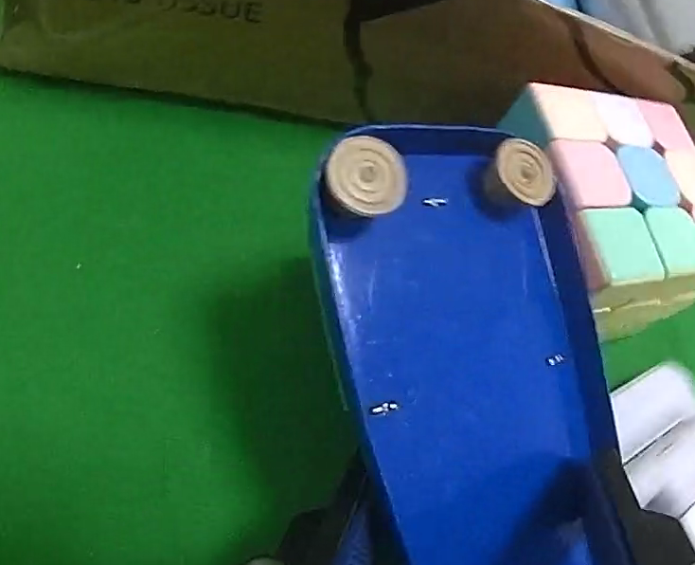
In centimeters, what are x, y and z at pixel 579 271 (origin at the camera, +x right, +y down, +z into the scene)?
(5.5, -0.3, 13.1)

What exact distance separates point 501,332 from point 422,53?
0.08 meters

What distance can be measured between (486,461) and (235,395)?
0.215ft

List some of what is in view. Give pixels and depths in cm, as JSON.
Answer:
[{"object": "pastel puzzle cube", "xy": [632, 212], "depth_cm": 13.8}]

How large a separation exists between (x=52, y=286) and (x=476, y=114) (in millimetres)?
137

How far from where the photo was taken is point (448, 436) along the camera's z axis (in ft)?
0.39

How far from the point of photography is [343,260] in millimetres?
120

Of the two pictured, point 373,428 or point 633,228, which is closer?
point 373,428

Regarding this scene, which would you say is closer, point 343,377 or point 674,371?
point 343,377

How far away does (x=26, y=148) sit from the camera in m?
0.16

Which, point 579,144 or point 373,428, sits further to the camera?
point 579,144

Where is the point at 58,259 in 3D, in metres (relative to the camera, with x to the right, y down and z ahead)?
(-0.082, -0.007, 0.150)

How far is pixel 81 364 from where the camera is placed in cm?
14.0

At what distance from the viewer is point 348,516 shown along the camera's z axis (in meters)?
0.10

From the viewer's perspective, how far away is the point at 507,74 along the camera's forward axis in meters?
0.16

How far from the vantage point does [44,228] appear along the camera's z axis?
0.15 meters

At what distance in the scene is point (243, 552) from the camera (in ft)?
0.43

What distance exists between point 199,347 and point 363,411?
0.06m
